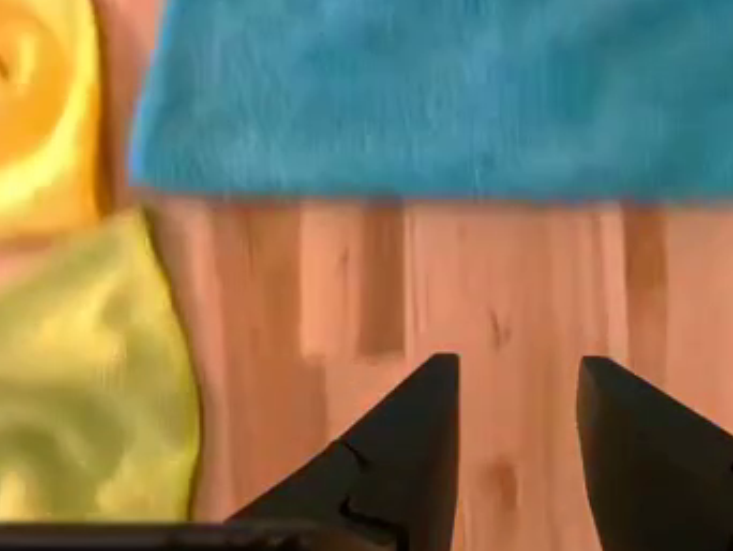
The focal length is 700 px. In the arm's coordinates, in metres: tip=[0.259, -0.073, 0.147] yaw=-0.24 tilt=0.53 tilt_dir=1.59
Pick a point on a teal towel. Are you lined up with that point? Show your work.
Teal towel: pixel (506, 37)
Where the gripper would land: (559, 385)
Gap right in the image ≈ -0.018 m
Gap up in the image ≈ 0.146 m
Image right, in the arm's axes = (cos(yaw), sin(yaw)) = (cos(-0.24), sin(-0.24)) = (0.971, -0.238)
Image up, in the arm's axes = (-sin(yaw), cos(yaw)) = (0.238, 0.971)
Move = gap right × image right + gap up × image up = -0.018 × (0.971, -0.238) + 0.146 × (0.238, 0.971) = (0.017, 0.146) m
New position = tip + move = (0.259, -0.073) + (0.017, 0.146) = (0.276, 0.073) m
Length of the move = √(0.017² + 0.146²) = 0.147 m
Lined up (within 0.02 m)? 0.147 ≥ 0.02, so no
